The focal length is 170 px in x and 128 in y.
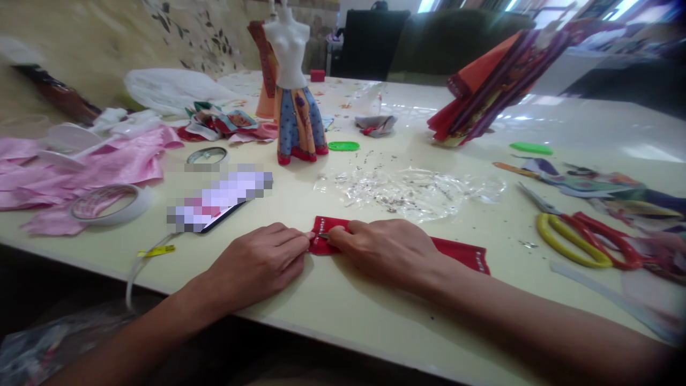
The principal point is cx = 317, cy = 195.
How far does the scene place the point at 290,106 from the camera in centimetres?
26.6

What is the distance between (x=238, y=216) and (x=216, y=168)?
186 mm

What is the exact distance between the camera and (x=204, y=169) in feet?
1.178

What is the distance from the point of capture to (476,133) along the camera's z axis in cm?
37.9

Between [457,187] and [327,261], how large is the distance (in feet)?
1.022

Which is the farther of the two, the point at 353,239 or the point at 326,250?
the point at 326,250

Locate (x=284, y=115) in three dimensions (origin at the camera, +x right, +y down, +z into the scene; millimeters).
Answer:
(-54, -176, 276)

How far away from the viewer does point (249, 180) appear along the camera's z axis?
0.298m

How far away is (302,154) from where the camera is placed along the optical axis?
0.359 metres

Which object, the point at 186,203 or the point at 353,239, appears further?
the point at 186,203

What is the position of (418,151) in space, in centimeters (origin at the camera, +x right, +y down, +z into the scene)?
(25.1, -14.6, 41.3)

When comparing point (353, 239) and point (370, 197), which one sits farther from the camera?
point (370, 197)

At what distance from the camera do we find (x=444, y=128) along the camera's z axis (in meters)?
0.398

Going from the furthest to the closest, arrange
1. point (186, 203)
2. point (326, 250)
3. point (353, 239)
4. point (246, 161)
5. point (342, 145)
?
point (342, 145), point (246, 161), point (186, 203), point (326, 250), point (353, 239)

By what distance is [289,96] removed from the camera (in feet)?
0.845

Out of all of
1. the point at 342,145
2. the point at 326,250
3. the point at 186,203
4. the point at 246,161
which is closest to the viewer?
the point at 326,250

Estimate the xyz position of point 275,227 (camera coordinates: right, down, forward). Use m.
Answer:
(-0.050, 0.049, 0.204)

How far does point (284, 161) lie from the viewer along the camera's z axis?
349mm

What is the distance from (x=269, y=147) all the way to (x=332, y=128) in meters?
0.202

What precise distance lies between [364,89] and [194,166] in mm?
820

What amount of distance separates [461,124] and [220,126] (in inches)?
22.46

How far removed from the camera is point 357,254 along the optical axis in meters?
0.166

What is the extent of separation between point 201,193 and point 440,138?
550 mm
